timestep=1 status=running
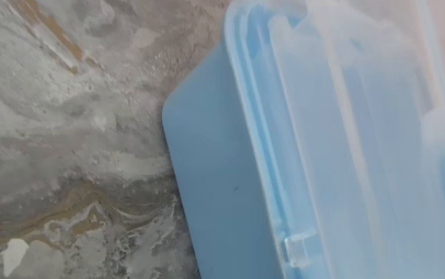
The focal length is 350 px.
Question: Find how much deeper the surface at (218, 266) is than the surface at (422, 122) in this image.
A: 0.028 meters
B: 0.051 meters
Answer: B

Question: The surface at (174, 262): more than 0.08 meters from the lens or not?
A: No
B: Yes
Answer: B

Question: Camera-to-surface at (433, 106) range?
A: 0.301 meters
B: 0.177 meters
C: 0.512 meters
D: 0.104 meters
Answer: D

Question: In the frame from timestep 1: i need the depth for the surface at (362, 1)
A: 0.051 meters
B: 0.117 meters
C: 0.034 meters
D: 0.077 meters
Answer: B

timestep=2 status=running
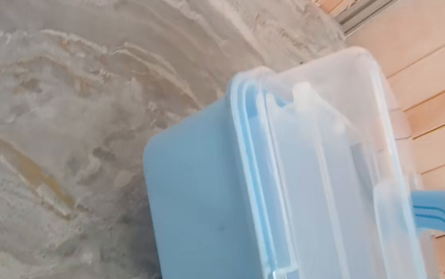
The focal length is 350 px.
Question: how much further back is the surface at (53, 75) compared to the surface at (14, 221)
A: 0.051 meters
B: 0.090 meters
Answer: A

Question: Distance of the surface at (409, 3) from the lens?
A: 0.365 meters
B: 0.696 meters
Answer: B

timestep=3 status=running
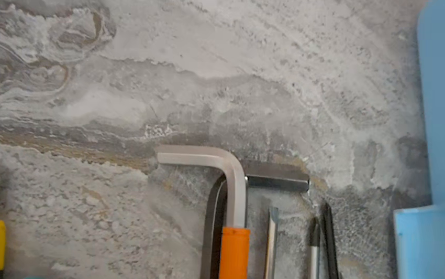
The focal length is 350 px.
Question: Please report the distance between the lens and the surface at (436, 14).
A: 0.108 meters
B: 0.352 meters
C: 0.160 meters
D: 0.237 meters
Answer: C

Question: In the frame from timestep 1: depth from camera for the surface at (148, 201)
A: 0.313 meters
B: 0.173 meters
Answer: B

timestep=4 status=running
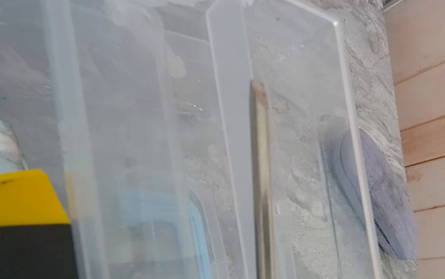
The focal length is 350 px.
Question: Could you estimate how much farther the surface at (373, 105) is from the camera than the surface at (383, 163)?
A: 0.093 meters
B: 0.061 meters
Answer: A

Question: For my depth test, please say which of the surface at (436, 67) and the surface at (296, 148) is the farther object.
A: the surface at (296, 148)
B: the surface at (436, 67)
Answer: B

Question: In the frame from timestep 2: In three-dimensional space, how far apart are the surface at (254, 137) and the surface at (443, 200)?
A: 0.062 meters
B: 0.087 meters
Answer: B

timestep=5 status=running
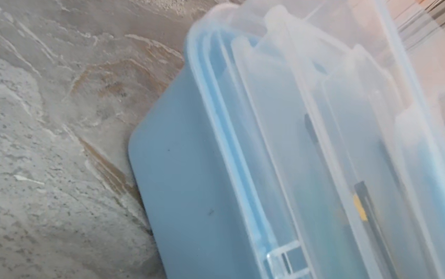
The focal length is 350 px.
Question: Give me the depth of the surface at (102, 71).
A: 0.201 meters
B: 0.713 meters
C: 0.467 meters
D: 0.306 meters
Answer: A

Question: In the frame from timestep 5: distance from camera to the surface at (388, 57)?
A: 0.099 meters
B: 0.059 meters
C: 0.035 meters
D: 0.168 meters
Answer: A

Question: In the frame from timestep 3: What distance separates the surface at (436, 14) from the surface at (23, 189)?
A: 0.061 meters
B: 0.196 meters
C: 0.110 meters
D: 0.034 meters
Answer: B

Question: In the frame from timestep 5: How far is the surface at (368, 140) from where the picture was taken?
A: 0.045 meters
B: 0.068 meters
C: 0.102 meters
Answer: C

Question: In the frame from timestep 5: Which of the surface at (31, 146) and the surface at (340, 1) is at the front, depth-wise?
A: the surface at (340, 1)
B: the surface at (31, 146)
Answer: A

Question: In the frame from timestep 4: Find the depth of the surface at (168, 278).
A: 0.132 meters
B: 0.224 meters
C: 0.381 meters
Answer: B

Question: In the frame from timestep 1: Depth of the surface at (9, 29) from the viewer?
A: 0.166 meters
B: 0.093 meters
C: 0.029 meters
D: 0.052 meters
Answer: A

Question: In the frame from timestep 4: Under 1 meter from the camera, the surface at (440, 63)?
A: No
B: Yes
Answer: B

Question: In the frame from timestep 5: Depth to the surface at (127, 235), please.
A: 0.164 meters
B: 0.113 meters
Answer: A

